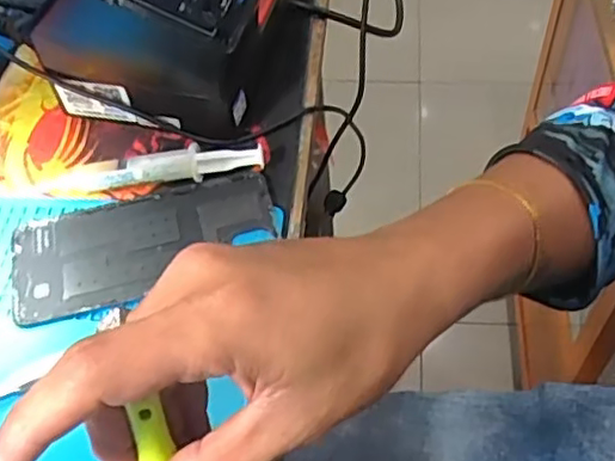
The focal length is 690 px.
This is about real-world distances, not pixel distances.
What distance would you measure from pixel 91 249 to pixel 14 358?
0.248ft

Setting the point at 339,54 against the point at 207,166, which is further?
the point at 339,54

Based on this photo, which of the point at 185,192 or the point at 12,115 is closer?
the point at 185,192

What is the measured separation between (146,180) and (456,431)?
28.1 cm

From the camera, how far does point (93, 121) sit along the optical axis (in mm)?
483

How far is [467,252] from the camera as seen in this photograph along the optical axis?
26.9 centimetres

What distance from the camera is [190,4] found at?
41.5cm

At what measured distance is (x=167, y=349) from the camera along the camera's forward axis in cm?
20.4

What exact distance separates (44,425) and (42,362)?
7.54 inches

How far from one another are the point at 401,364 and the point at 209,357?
68 millimetres

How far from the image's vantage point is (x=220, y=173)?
0.444 metres

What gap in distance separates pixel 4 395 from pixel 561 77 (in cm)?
79.7

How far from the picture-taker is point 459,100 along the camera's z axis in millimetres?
1395

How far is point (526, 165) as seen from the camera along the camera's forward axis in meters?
0.326

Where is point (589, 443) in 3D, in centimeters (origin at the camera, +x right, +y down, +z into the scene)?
(19.7, 14.9, 46.8)

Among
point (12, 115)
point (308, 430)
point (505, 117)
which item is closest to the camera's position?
point (308, 430)

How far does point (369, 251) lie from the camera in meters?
0.254

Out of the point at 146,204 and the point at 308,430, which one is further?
the point at 146,204

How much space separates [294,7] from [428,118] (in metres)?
0.868

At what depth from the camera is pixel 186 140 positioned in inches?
18.60

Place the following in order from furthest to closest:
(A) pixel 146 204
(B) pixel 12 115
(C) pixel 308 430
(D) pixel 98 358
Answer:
(B) pixel 12 115 → (A) pixel 146 204 → (C) pixel 308 430 → (D) pixel 98 358

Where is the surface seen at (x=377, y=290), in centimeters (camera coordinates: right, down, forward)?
(2.4, 2.1, 23.8)

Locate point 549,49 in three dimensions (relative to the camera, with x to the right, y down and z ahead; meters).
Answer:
(0.338, -0.253, 0.942)
